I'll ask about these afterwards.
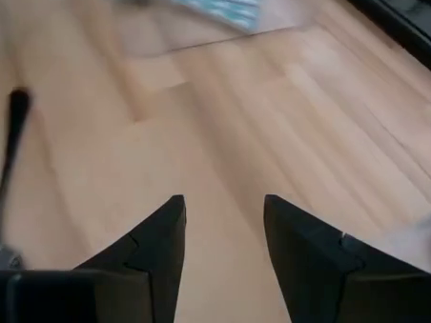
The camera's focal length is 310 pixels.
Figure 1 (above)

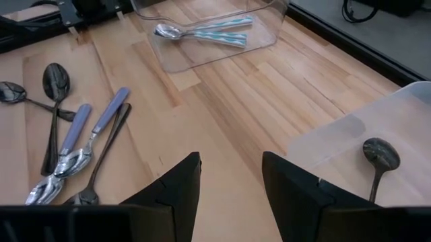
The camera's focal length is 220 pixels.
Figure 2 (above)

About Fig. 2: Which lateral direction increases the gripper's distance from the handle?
Right
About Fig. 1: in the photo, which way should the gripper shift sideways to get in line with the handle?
Left
